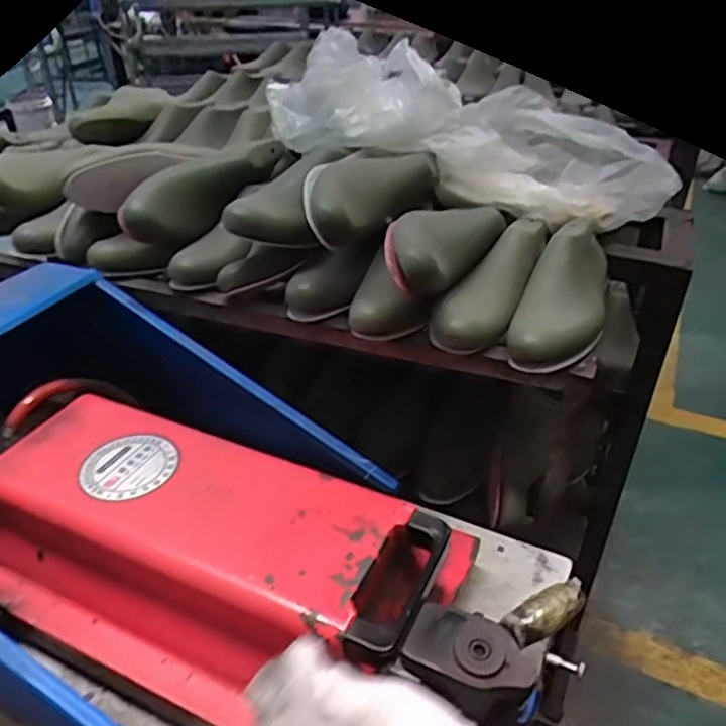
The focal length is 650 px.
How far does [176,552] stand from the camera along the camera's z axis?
0.583m

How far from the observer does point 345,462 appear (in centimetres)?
80.5

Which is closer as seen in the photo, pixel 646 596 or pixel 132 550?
pixel 132 550

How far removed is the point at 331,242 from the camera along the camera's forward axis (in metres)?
0.721

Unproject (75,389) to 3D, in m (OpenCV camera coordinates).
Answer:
(-0.351, 0.033, 0.786)

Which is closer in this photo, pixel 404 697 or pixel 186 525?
pixel 404 697

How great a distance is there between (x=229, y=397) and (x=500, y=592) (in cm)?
40.5

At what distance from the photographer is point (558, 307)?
72.9cm

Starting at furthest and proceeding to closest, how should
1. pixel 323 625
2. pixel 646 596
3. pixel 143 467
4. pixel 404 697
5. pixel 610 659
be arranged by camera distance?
pixel 646 596 → pixel 610 659 → pixel 143 467 → pixel 323 625 → pixel 404 697

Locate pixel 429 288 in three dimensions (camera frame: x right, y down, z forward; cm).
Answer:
(7.1, -8.0, 69.5)

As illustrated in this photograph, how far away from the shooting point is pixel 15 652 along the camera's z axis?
0.522m

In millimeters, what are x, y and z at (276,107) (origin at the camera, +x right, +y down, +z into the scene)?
(-121, -359, 905)

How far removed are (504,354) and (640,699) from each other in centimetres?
120.5

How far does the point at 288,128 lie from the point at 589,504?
33.22 inches

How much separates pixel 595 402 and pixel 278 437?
514mm

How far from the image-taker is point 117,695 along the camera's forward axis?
593mm

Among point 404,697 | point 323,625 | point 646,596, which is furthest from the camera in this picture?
point 646,596

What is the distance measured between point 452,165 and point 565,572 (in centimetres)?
51.9

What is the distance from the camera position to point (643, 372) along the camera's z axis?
1012 mm

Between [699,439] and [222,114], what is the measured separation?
2015mm

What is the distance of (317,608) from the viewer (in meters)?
0.529

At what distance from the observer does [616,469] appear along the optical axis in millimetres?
1147
